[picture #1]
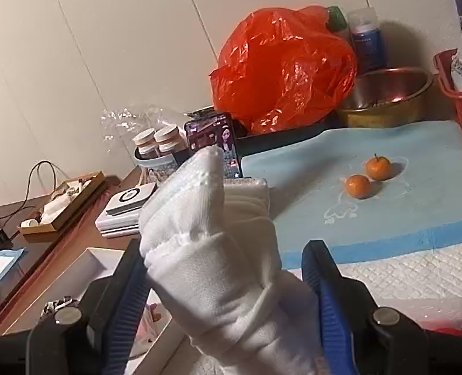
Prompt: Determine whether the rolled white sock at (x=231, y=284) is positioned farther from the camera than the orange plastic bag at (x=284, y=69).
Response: no

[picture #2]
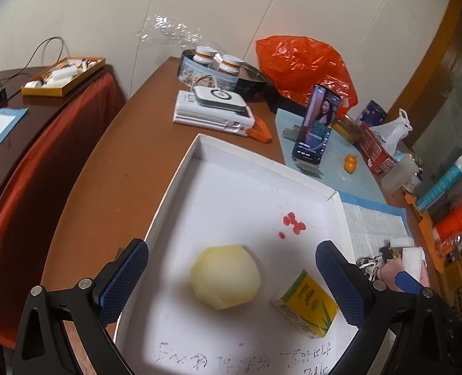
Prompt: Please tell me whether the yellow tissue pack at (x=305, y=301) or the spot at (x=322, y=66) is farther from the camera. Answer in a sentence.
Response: That would be the spot at (x=322, y=66).

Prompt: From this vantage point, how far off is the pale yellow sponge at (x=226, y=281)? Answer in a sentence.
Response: The pale yellow sponge at (x=226, y=281) sits about 16.8 cm away.

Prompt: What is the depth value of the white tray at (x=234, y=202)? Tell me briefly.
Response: Somewhere near 26.9 cm.

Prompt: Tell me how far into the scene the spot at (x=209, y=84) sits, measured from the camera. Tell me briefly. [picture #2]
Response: 43.8 cm.

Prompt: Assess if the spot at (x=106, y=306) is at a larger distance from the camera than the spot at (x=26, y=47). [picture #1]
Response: no

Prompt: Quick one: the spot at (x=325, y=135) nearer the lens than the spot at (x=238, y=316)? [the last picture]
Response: no

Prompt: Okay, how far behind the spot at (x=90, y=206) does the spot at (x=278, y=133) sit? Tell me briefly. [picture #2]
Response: Approximately 27.1 cm.

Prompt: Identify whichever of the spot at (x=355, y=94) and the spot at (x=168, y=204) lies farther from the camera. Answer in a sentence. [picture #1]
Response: I think the spot at (x=355, y=94).

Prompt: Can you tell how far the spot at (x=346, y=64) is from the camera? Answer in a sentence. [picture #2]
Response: Its depth is about 61.7 cm.

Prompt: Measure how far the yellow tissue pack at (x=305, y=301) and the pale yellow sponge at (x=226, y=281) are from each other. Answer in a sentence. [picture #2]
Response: My estimate is 8.9 cm.

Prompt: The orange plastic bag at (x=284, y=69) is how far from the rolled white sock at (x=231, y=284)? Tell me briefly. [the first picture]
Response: 56.6 cm

